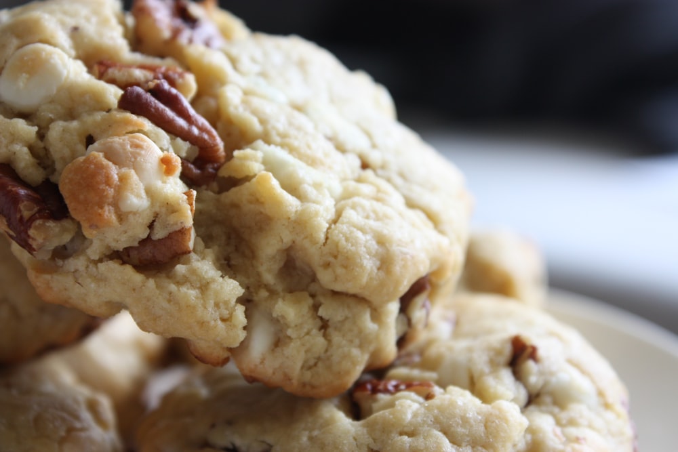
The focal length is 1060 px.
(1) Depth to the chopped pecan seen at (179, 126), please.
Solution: 0.130 m, roughly.
